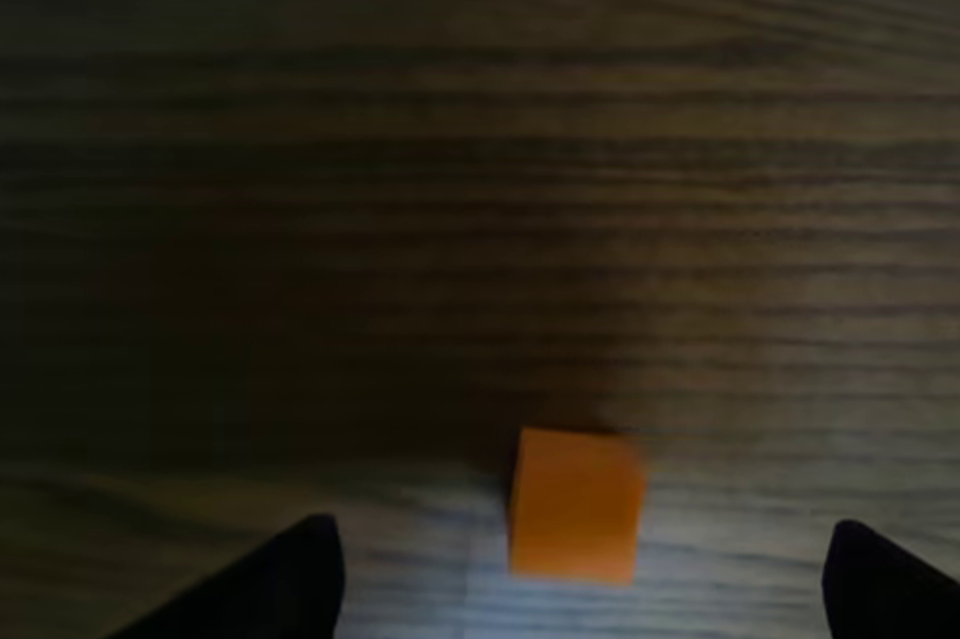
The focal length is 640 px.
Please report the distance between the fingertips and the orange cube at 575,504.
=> About 3.7 cm
